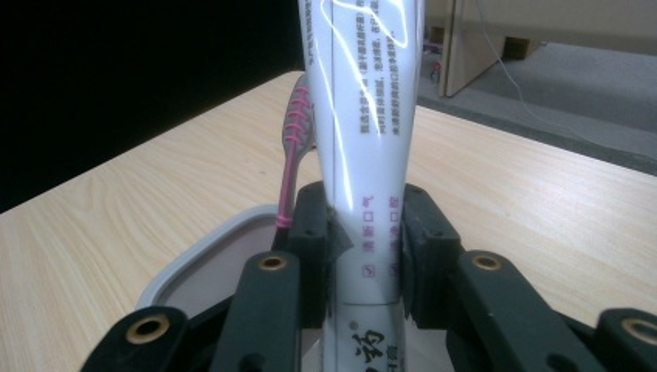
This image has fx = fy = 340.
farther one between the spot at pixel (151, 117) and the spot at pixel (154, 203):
spot at pixel (151, 117)
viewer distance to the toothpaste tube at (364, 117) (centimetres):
8.4
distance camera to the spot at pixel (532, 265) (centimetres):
24.0
